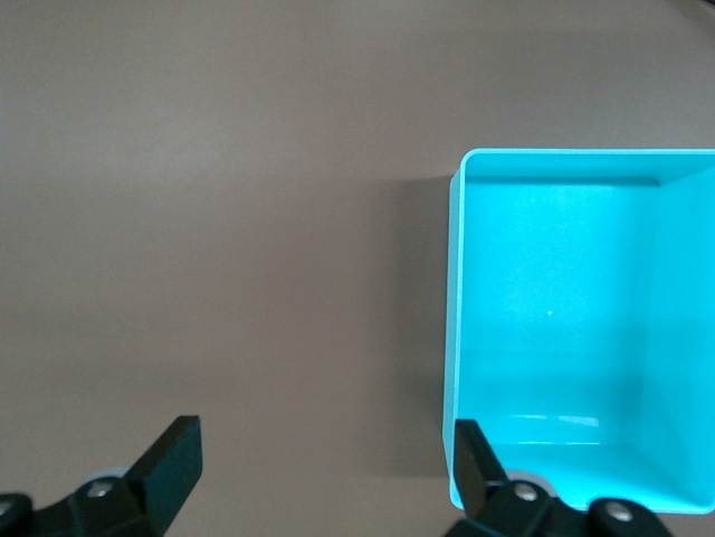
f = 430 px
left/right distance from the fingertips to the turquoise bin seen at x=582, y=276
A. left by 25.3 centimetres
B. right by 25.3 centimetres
B
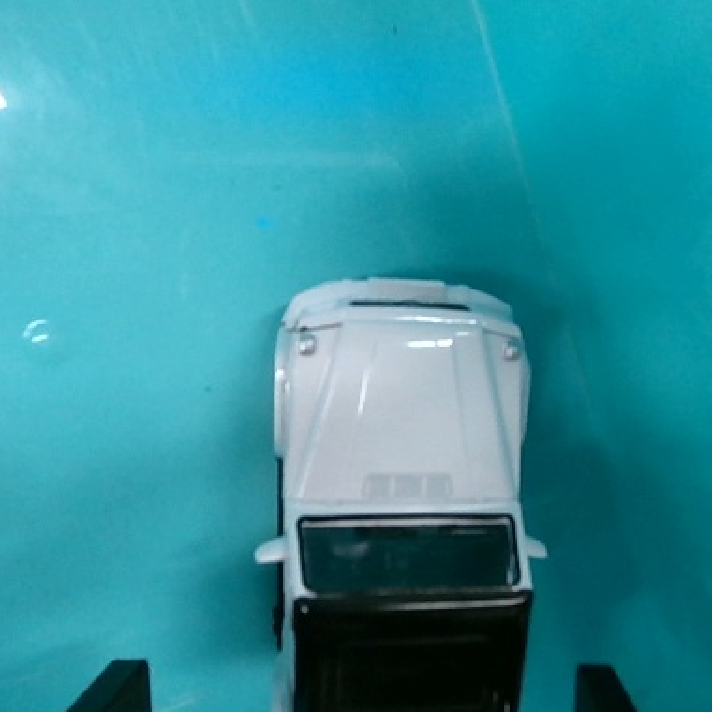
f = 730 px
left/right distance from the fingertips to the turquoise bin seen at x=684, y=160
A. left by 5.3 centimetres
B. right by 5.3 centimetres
B
